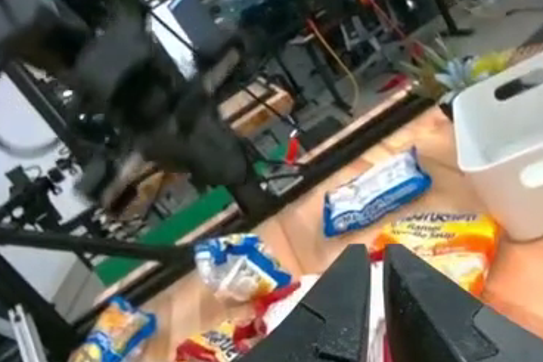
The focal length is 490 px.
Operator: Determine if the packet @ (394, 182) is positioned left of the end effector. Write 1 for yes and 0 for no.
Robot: 0
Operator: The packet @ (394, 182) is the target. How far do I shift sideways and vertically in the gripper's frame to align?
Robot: right: 52 mm / down: 131 mm
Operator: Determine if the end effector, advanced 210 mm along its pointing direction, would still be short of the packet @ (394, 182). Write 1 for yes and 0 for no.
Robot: 1
